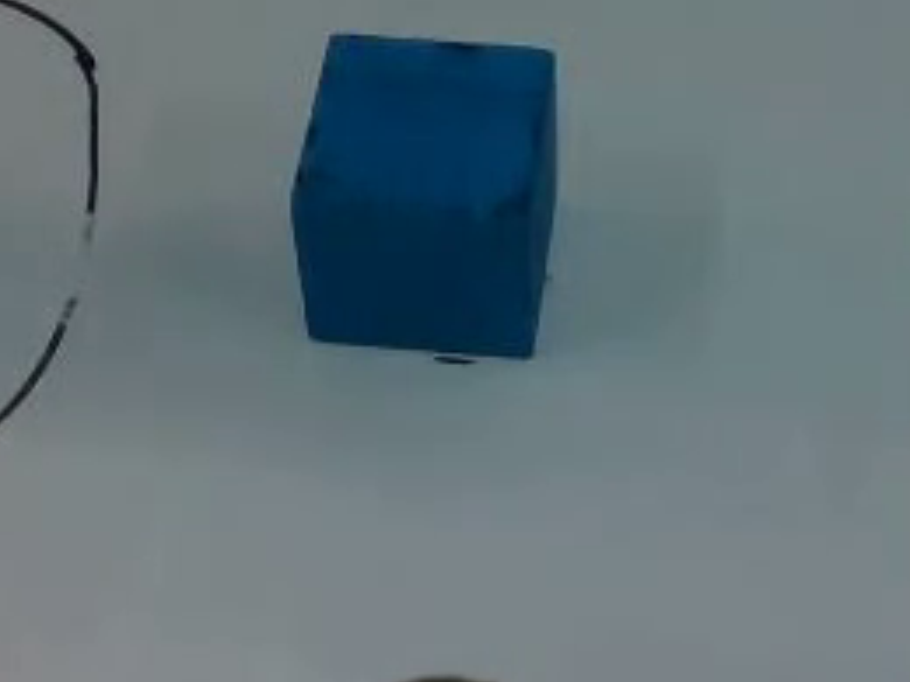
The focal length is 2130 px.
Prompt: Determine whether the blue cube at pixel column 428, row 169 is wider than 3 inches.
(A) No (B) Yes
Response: (A)

